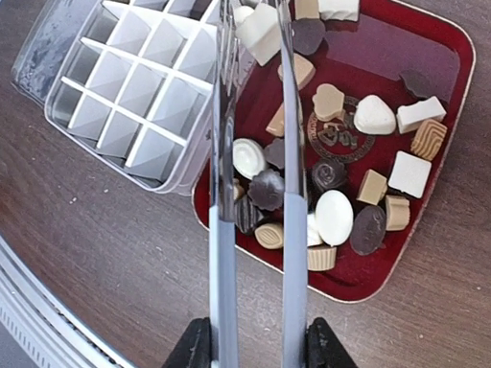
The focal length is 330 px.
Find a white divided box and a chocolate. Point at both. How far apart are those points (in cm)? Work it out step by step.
White divided box: at (130, 91), depth ≈ 26.4 cm
Chocolate: at (267, 187), depth ≈ 24.1 cm
Offset across the image ≈ 14.1 cm
Depth offset = 26.4 - 24.1 = 2.3 cm
Distance = sqrt(offset across the image^2 + depth offset^2) = sqrt(14.1^2 + 2.3^2) = 14.3 cm
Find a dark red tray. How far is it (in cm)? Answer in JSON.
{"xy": [397, 36], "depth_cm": 24.9}
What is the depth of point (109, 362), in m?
0.28
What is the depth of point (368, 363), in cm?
21.8
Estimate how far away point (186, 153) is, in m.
0.23
